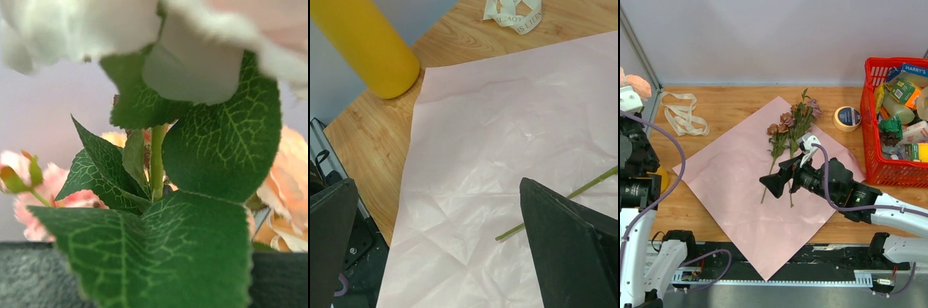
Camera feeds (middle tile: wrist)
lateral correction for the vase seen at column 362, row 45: Left
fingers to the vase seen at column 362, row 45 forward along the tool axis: 0.375 m
